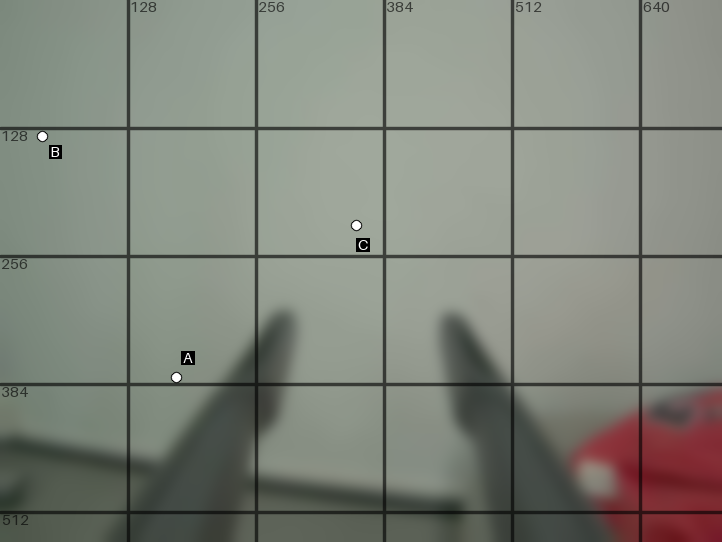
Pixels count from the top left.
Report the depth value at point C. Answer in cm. 56.1 centimeters
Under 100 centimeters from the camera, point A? yes
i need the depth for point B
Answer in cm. 62.8 centimeters
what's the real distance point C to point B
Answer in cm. 54.6 centimeters
